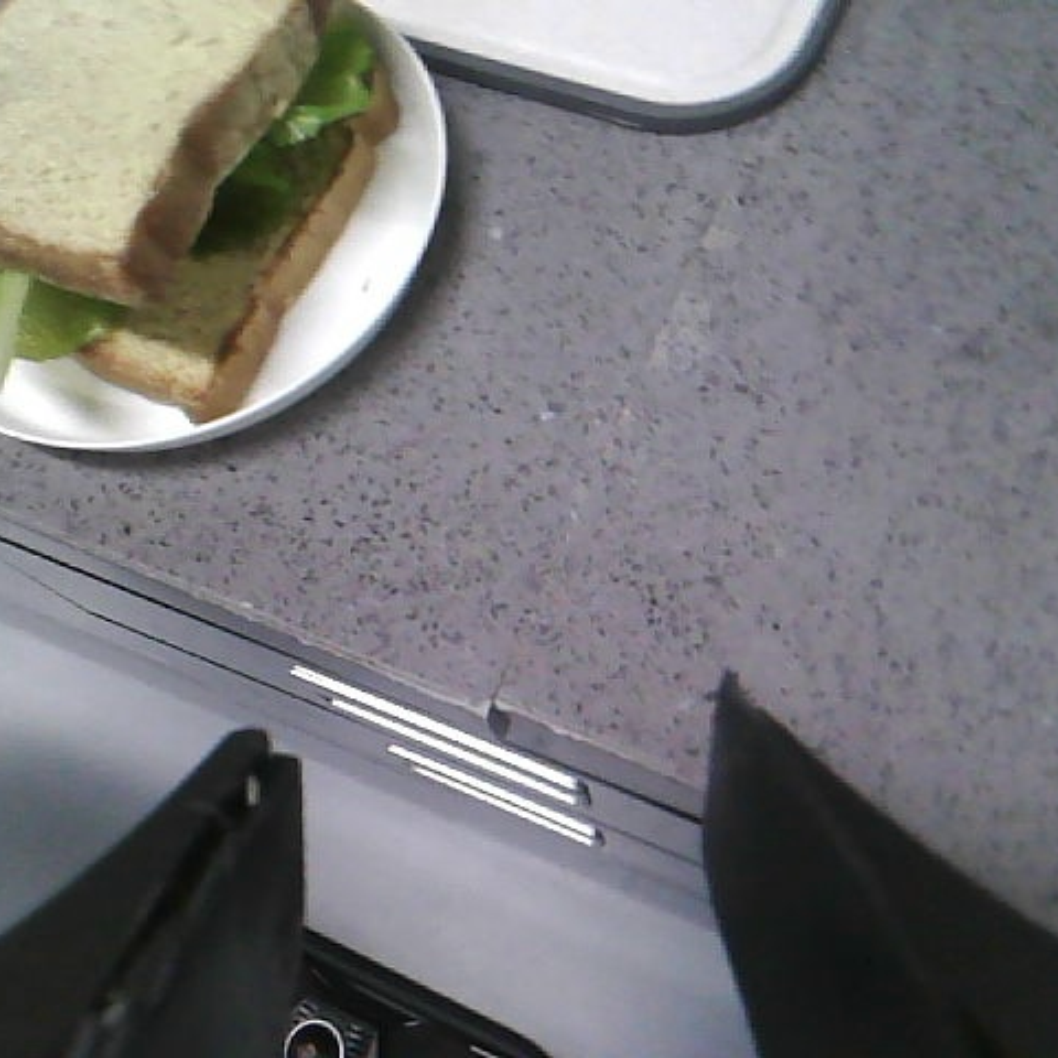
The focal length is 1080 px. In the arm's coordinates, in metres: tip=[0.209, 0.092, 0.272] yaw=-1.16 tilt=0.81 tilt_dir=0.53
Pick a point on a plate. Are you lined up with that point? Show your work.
Plate: at (340, 265)
Going straight down, the gripper lands at: (649, 992)
Offset right in the image ~ -0.066 m
Offset up in the image ~ 0.194 m
Image right, in the arm's axes = (cos(yaw), sin(yaw)) = (cos(-1.16), sin(-1.16)) = (0.399, -0.917)
Image up, in the arm's axes = (-sin(yaw), cos(yaw)) = (0.917, 0.399)
Move = offset right * image right + offset up * image up = -0.066 * (0.399, -0.917) + 0.194 * (0.917, 0.399) = (0.152, 0.138) m
Goal = tip + move = (0.209, 0.092) + (0.152, 0.138) = (0.361, 0.230) m
Distance to move = sqrt(0.152**2 + 0.138**2) = 0.205 m
Lined up (within 0.02 m)? 0.205 >= 0.02, so no
